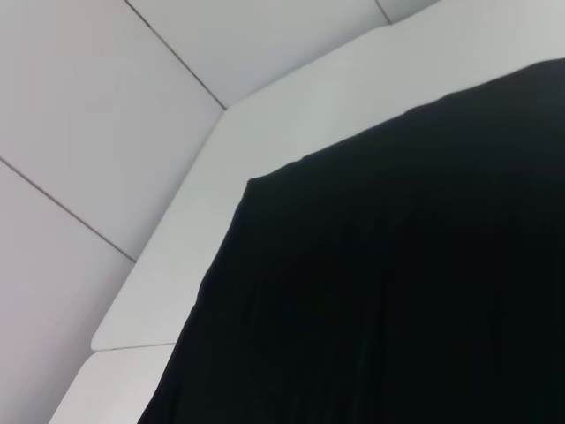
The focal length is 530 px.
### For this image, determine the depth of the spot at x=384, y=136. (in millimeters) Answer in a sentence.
I'd estimate 655 millimeters.

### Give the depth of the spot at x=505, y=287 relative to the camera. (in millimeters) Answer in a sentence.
It's roughly 407 millimeters from the lens.

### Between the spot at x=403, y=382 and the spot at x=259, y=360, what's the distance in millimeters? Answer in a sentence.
I get 172 millimeters.

